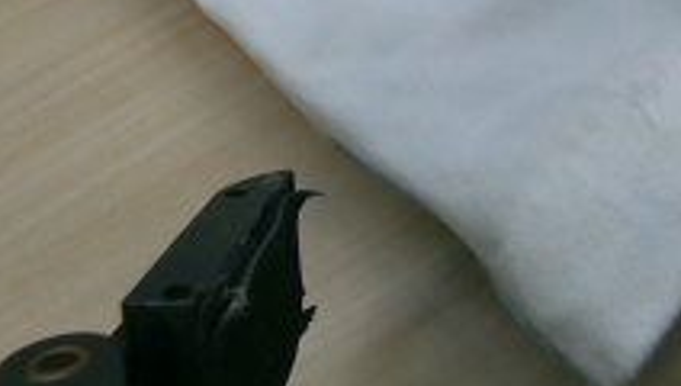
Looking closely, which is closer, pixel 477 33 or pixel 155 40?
pixel 477 33

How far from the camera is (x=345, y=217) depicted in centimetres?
13.9

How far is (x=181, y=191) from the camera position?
0.150 meters

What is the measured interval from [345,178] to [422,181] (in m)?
0.029

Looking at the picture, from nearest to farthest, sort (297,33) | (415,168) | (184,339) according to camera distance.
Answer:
(184,339) < (415,168) < (297,33)

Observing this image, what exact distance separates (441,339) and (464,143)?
0.118 feet

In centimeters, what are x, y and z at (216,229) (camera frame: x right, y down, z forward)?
(-1.4, 0.4, 8.5)

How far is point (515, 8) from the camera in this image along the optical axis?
0.441ft

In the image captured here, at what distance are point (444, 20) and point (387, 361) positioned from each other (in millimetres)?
67

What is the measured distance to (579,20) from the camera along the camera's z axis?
12.9 cm

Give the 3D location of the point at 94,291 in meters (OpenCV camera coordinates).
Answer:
(-0.047, 0.019, 0.146)

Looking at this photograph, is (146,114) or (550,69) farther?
(146,114)

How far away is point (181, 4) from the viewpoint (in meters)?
0.170

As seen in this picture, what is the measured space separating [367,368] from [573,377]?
36 millimetres

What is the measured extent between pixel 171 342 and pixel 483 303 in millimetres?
69

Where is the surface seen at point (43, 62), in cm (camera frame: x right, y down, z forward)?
(-6.8, -3.1, 17.3)

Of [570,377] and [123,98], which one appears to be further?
[123,98]

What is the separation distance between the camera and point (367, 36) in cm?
14.1

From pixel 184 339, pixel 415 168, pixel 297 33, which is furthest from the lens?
pixel 297 33

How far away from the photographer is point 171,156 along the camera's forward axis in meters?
0.154

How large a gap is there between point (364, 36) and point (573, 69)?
43mm

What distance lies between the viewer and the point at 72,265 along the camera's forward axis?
0.491 ft

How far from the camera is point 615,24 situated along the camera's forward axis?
12.6cm
